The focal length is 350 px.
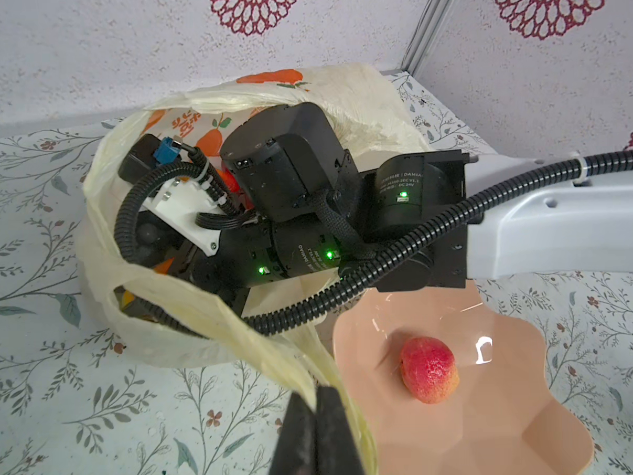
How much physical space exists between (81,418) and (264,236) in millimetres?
217

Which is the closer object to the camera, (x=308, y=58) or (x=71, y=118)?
(x=71, y=118)

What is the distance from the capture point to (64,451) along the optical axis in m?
0.290

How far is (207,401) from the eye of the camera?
0.334 m

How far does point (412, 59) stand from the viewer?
2.765 feet

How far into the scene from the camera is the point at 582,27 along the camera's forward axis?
582 millimetres

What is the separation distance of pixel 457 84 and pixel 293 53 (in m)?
0.407

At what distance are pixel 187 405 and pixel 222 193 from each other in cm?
18.9

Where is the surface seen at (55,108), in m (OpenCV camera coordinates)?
(-0.355, -0.166, 0.471)

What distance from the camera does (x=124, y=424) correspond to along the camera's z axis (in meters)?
0.310

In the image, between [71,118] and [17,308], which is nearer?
[17,308]

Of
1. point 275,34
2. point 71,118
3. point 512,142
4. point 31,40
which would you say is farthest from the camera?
point 512,142

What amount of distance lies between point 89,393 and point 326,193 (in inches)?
10.74

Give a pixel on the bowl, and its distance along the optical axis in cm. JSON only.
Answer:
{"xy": [468, 456], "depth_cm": 35.8}

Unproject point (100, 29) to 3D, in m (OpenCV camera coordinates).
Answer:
(-0.276, -0.250, 0.432)

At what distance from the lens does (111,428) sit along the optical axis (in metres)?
0.305

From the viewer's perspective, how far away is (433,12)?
764 mm

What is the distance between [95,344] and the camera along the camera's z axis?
0.334 meters

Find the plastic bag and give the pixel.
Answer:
(364, 95)
